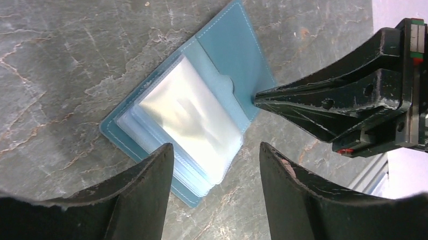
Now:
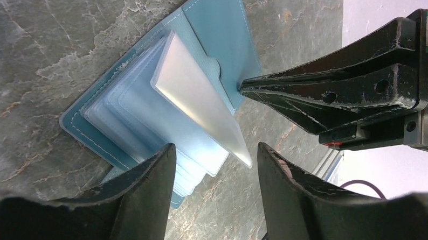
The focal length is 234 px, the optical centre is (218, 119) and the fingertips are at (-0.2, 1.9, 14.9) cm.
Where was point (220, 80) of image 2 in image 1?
[234, 95]
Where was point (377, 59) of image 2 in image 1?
[368, 66]
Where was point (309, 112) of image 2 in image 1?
[317, 120]
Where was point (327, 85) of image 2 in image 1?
[326, 93]
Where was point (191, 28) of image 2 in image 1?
[204, 52]
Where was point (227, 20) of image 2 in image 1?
[238, 42]
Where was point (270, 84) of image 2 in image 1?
[278, 95]
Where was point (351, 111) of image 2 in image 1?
[350, 116]
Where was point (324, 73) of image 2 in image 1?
[325, 83]
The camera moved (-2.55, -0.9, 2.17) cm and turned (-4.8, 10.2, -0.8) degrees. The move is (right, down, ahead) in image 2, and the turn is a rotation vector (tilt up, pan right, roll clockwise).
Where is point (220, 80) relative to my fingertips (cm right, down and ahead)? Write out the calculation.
Match in image 1: (234, 95)
Lens distortion: small
With the camera's turn undone = (234, 95) rotated by (4.8, -10.2, 0.8) degrees = (193, 75)
Parallax in x = 193 - 220 = -27 px
Pixels from centre = 193 - 218 = -25 px
Depth = (focal length * move right - pixels from centre * move ahead) / parallax = (234 * (-2.55) - (-25) * 2.17) / (-27) = (-596.7 - (-54.25)) / (-27) = -542.45 / (-27) = 20.1 cm
Right of the camera = (x - centre x) * depth / focal length = (220 - 218) * 20.1 / 234 = 0.2 cm
Down from the camera = (y - centre y) * depth / focal length = (80 - 119) * 20.1 / 234 = -3.4 cm
Offset = (right, down, depth) - fingertips = (0.2, -3.4, 20.1) - (-0.2, 1.9, 14.9) = (0.4, -5.3, 5.2) cm
Between the fingers? no
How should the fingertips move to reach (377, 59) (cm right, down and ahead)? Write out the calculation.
Match in image 1: (368, 66)
Lens distortion: small
With the camera's turn undone = (368, 66) rotated by (4.8, -10.2, 0.8) degrees = (318, 52)
Parallax in x = 318 - 377 = -59 px
Pixels from centre = 318 - 218 = 100 px
Depth = (focal length * move right - pixels from centre * move ahead) / parallax = (234 * (-2.55) - 100 * 2.17) / (-59) = (-596.7 - 217) / (-59) = -813.7 / (-59) = 13.8 cm
Right of the camera = (x - centre x) * depth / focal length = (377 - 218) * 13.8 / 234 = 9.4 cm
Down from the camera = (y - centre y) * depth / focal length = (59 - 119) * 13.8 / 234 = -3.5 cm
Offset = (right, down, depth) - fingertips = (9.4, -3.5, 13.8) - (-0.2, 1.9, 14.9) = (9.6, -5.4, -1.1) cm
Between the fingers? no
